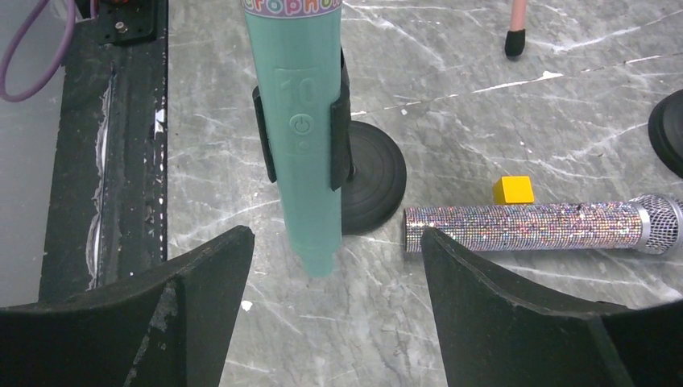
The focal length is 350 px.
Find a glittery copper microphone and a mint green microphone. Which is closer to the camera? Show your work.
Glittery copper microphone: at (636, 223), depth ≈ 27.3 cm
Mint green microphone: at (292, 26), depth ≈ 11.2 cm
Depths: 11.2 < 27.3
Answer: mint green microphone
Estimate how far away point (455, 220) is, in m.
0.289
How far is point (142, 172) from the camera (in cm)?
36.2
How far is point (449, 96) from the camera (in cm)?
37.2
